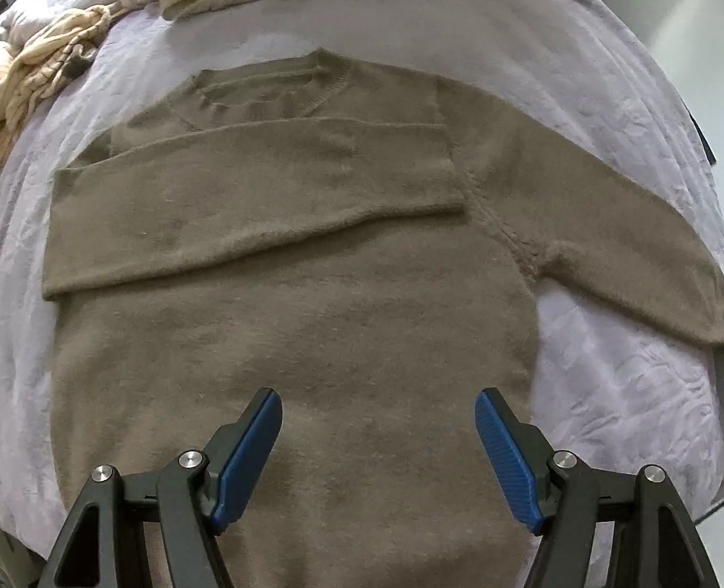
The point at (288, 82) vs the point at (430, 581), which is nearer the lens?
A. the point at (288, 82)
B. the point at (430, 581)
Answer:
B
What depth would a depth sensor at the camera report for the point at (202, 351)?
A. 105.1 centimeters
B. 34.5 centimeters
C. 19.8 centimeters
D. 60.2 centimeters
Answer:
C
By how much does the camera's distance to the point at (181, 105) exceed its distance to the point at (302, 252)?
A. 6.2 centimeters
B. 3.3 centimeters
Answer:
B
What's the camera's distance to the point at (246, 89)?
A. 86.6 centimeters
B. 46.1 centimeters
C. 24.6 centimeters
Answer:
C
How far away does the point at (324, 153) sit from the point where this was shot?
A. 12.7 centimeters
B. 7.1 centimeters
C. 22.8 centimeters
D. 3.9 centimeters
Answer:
C
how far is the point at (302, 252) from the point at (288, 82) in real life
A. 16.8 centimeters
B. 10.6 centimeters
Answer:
A
